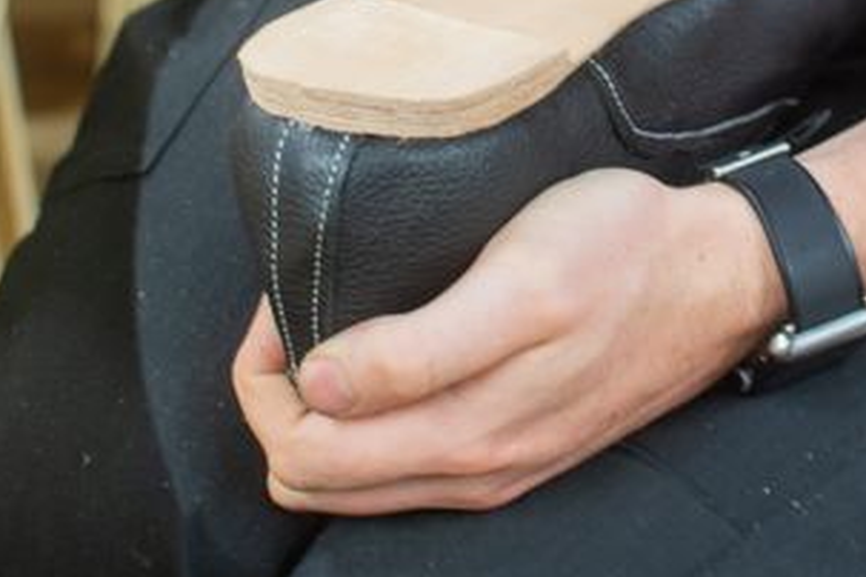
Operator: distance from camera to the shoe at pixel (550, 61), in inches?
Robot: about 44.1 in
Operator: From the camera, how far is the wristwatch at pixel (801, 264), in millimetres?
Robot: about 1118 mm
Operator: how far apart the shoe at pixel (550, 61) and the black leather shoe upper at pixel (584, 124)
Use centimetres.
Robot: about 3.4 cm
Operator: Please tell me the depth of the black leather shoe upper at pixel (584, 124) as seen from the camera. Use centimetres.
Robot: about 114.3 cm
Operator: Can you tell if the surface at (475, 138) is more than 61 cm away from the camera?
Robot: yes
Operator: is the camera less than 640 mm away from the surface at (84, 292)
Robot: no
